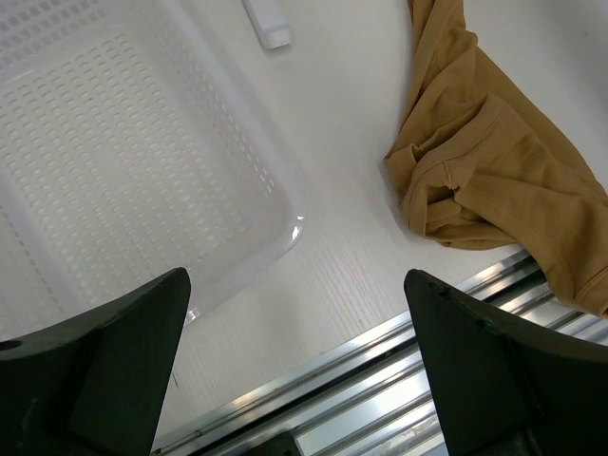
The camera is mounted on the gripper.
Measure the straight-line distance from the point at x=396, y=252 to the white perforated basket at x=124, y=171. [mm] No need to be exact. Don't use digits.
Two hundred eighty-six millimetres.
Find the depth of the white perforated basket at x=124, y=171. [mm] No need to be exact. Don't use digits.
Three hundred sixty-nine millimetres.
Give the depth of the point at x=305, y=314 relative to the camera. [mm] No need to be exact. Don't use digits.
Three hundred sixty-four millimetres.
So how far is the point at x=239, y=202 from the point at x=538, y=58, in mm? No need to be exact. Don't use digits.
Three hundred seventy-nine millimetres.
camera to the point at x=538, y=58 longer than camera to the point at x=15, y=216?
Yes.
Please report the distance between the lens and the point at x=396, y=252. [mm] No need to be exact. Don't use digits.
Three hundred seventy-eight millimetres.
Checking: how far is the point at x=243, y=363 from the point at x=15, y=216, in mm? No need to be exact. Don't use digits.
Two hundred sixty-two millimetres.
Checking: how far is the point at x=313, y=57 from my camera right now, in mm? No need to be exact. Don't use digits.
Four hundred four millimetres.
